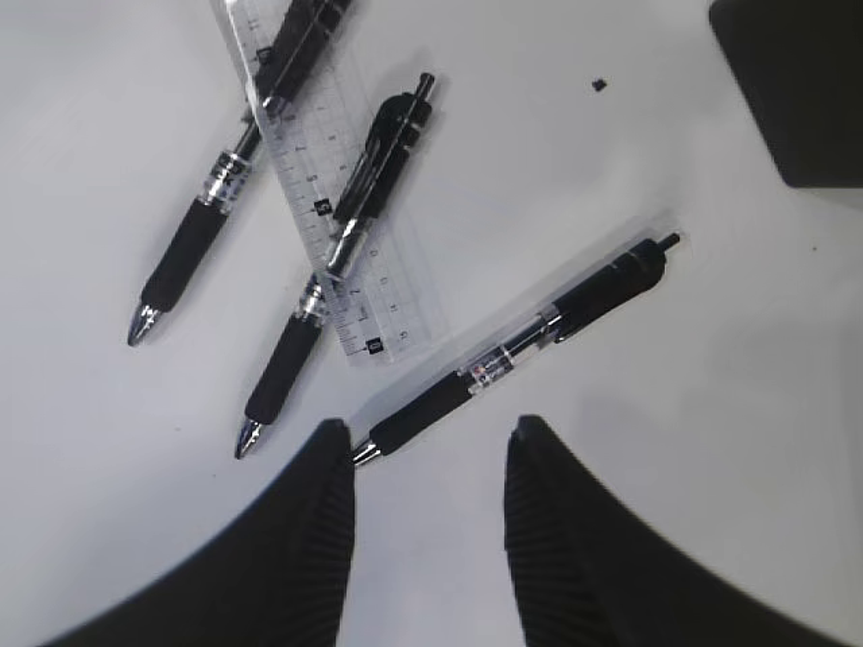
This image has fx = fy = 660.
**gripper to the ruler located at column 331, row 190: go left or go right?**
Left

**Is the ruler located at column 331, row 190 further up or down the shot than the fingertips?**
Up

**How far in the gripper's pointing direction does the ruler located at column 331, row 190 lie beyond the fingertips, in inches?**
4.6 inches

